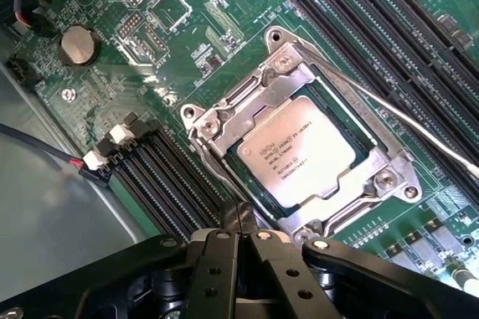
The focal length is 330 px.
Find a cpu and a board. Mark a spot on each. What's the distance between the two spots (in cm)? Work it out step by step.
Cpu: pixel (299, 157), depth ≈ 15.1 cm
Board: pixel (219, 28), depth ≈ 16.1 cm
Gap across the image ≈ 7.2 cm
Depth gap = 16.1 - 15.1 = 1.0 cm
Total distance = √(gap across the image² + depth gap²) = √(7.2² + 1.0²) = 7.3 cm
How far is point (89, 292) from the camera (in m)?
0.08
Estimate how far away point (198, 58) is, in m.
0.17
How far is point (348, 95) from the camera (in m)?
0.15
